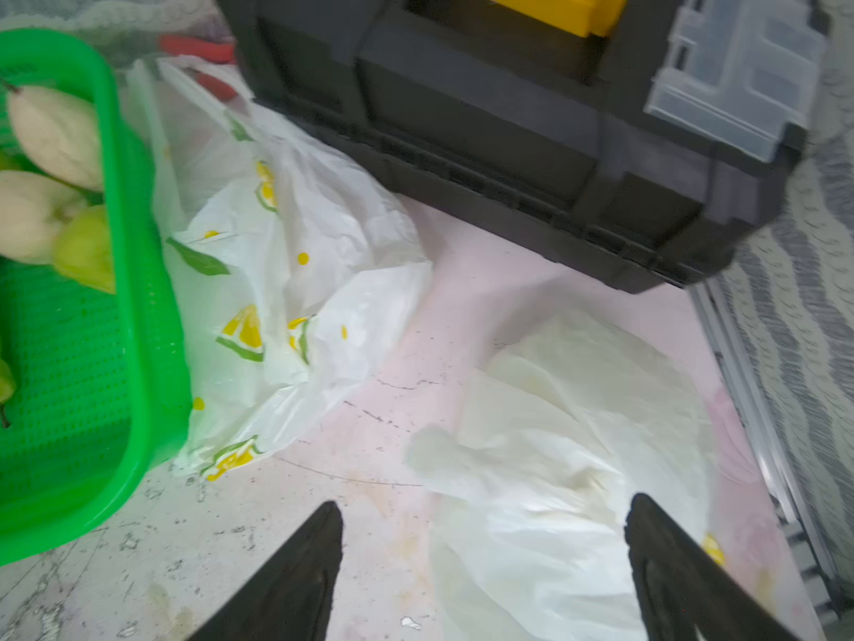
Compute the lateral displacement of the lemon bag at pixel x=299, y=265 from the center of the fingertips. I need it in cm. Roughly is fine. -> 16cm left, approximately.
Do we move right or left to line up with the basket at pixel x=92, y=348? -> Left.
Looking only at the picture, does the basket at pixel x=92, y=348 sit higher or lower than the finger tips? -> The basket at pixel x=92, y=348 is higher in the picture.
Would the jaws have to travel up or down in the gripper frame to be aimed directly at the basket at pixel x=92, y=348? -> Move the gripper down.
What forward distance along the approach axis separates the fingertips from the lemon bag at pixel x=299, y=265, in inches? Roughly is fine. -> 9in in the pointing direction.
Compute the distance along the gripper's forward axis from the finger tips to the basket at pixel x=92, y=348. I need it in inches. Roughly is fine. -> Something like 8in.
